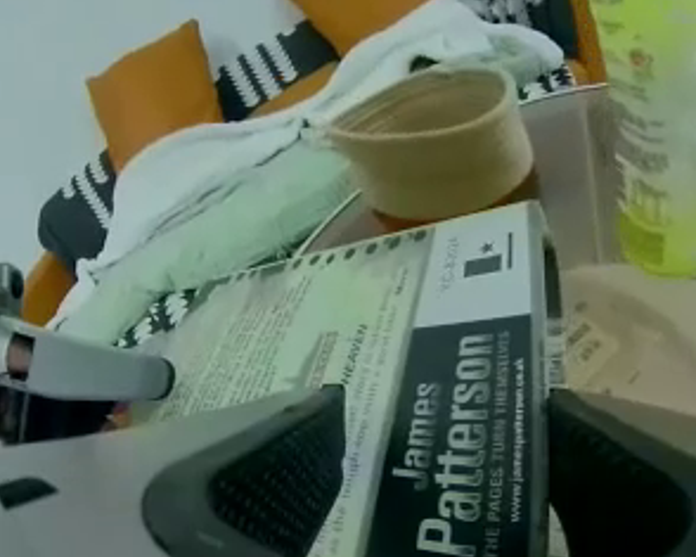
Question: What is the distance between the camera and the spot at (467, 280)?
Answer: 12.9 cm

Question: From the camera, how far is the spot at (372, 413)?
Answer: 12.7 cm

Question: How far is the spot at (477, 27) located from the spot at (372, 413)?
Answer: 84.5 cm

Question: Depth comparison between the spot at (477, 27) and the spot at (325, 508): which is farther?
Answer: the spot at (477, 27)

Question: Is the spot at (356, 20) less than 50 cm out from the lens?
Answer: no

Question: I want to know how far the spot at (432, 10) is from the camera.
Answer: 74.6 cm

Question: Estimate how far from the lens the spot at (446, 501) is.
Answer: 10.2 cm

